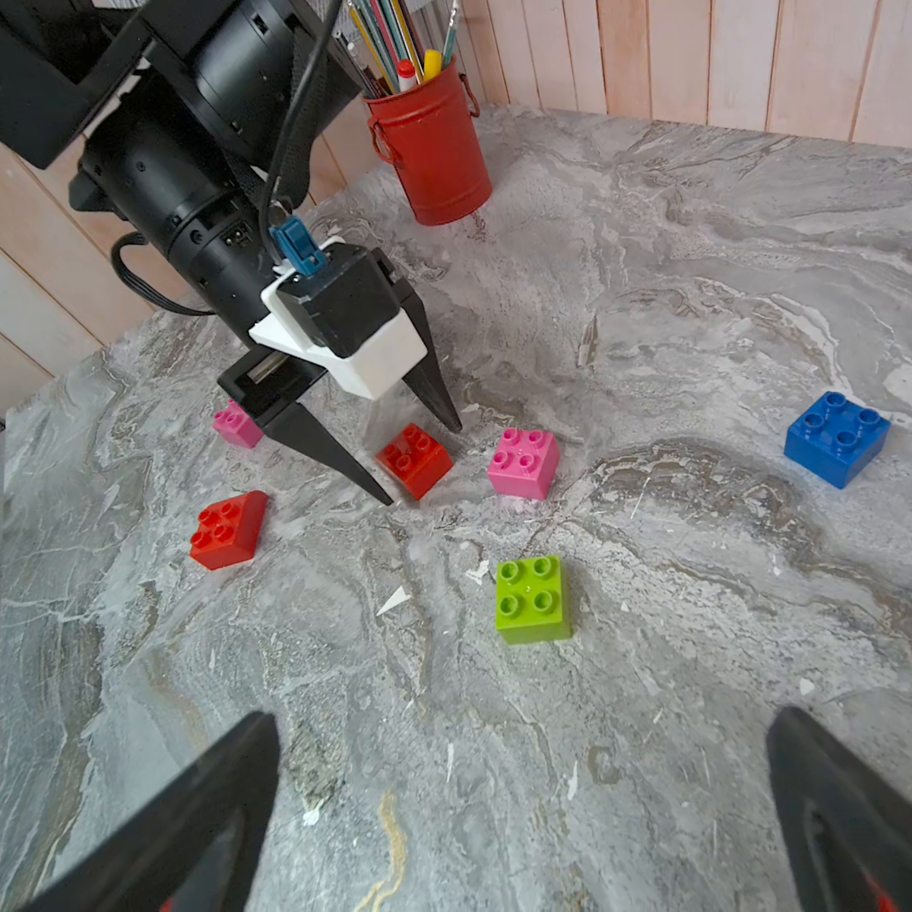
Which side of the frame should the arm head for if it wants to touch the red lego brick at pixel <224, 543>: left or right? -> Left.
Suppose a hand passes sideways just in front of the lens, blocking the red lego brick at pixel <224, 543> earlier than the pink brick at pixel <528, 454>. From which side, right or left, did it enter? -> Left.
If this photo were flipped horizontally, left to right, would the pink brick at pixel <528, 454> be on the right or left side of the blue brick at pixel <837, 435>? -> Right.
